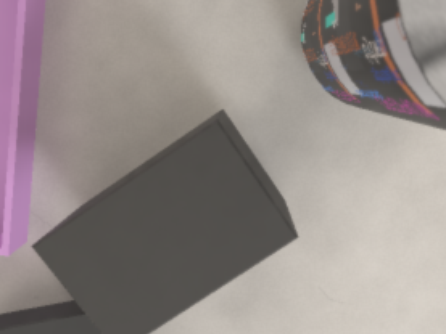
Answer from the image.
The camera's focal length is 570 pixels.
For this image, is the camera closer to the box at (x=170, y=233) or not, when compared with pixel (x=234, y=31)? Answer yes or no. Yes
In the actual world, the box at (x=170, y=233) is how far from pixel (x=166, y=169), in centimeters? 1.9 centimeters
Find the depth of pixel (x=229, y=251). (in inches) 6.4 inches
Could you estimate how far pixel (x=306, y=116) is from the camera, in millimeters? 211 millimeters
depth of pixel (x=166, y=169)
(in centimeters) 16.1 centimeters
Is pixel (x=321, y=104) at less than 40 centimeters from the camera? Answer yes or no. Yes
